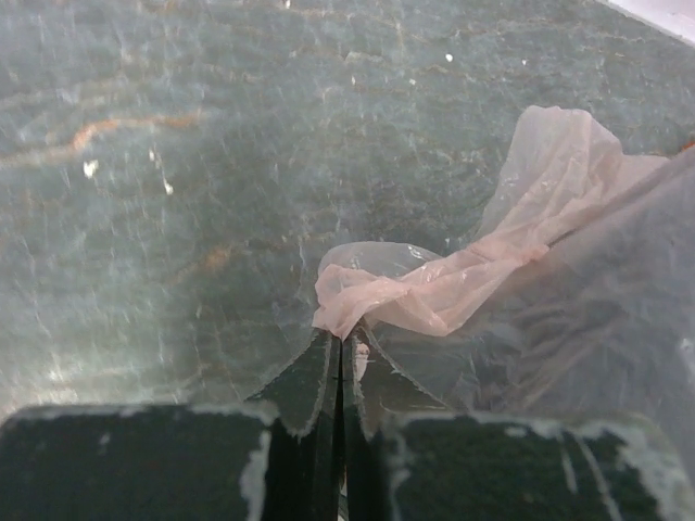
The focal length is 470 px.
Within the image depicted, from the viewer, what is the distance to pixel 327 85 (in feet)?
1.25

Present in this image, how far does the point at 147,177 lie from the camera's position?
1.014 ft

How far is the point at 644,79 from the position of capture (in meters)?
0.57

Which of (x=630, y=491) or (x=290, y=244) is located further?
(x=290, y=244)

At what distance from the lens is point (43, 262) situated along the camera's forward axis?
0.904ft

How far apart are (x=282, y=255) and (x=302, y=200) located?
46mm

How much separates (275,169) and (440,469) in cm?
33.2

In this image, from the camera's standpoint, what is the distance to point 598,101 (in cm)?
52.4

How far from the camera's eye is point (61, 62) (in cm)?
30.0

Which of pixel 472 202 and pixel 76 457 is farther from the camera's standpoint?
pixel 472 202

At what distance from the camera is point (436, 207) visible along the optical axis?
15.79 inches

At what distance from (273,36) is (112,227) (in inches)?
7.63

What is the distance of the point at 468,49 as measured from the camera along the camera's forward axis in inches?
17.84

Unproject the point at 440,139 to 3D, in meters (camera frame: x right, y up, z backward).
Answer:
(0.082, 0.108, -0.417)

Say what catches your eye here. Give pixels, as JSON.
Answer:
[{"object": "bag", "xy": [413, 300]}]

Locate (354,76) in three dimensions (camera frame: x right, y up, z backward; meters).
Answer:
(0.006, 0.154, -0.392)

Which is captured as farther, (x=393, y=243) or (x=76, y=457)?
(x=393, y=243)

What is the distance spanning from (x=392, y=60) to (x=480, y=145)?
4.40 inches
